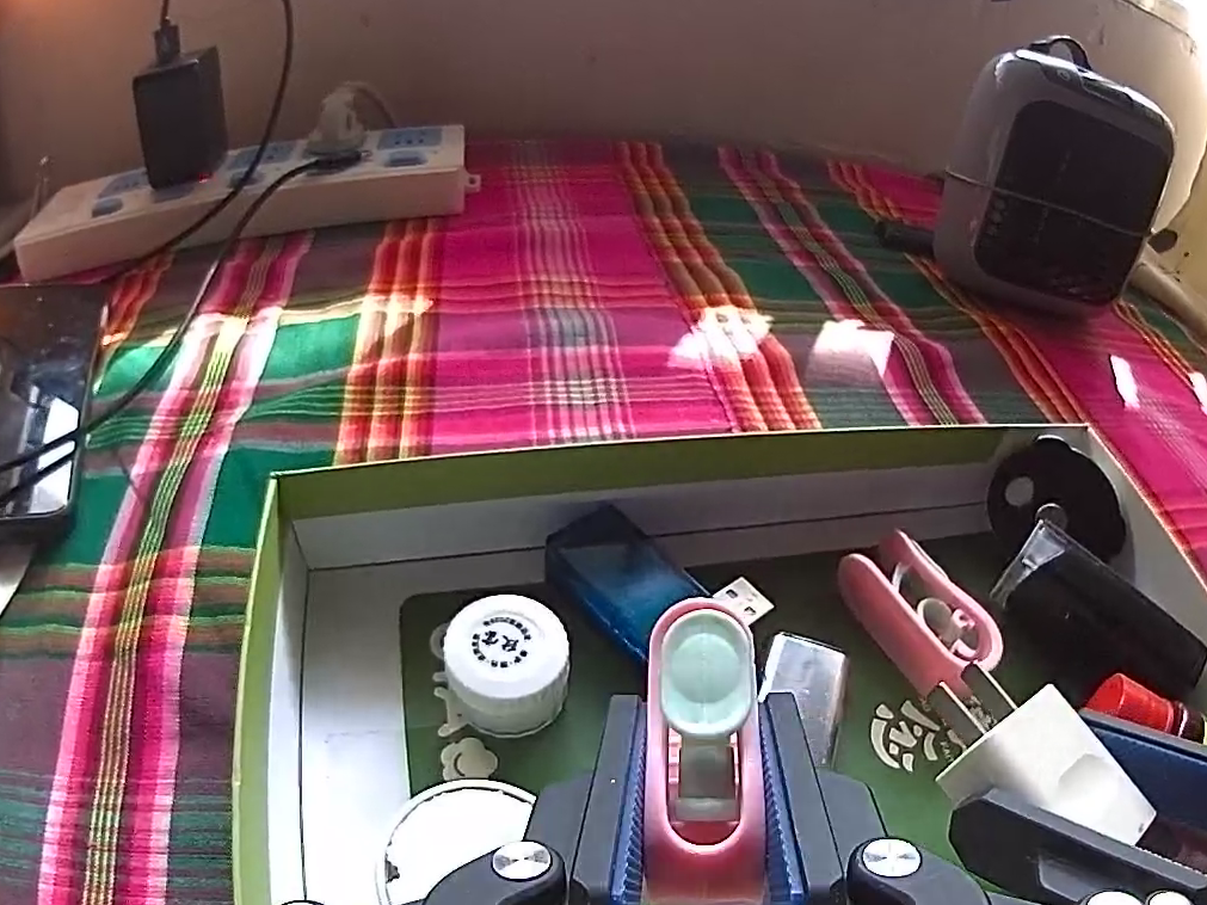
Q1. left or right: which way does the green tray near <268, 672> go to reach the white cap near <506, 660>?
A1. Right

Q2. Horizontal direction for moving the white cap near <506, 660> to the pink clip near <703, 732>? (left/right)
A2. Right

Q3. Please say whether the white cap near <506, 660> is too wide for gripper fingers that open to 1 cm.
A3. Yes

